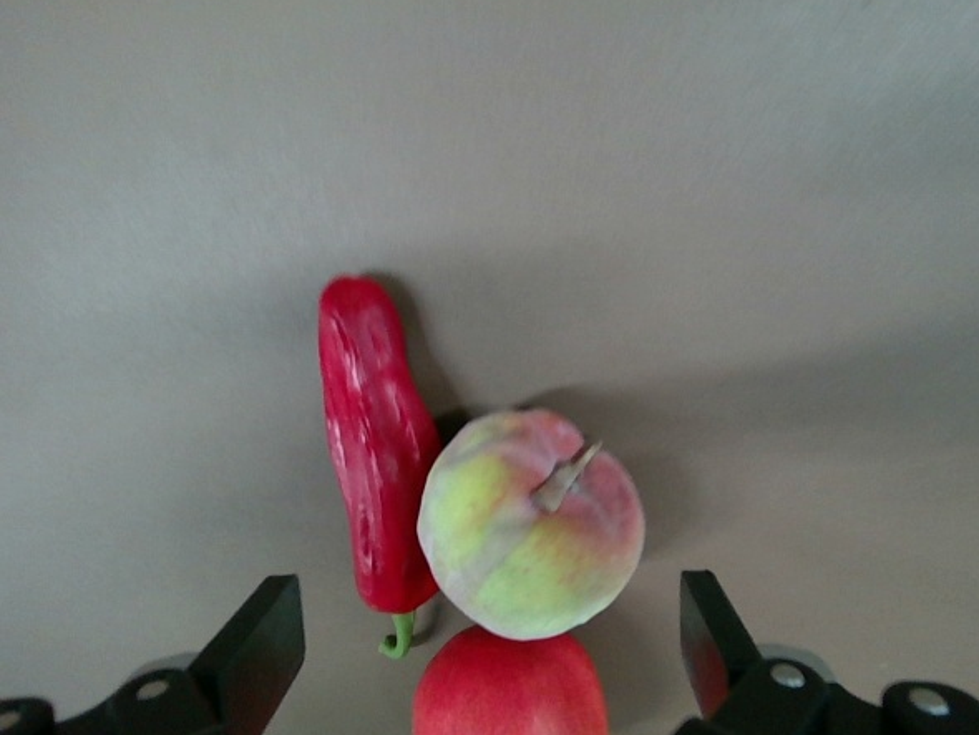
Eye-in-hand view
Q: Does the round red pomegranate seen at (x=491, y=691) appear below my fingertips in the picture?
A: yes
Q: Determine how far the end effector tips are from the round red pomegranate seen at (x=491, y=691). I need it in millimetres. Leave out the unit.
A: 102
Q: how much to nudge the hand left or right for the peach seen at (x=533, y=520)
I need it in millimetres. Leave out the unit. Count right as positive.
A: +11
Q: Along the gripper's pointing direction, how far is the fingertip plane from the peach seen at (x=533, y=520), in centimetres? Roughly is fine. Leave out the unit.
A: 5
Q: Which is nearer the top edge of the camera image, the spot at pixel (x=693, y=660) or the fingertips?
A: the fingertips
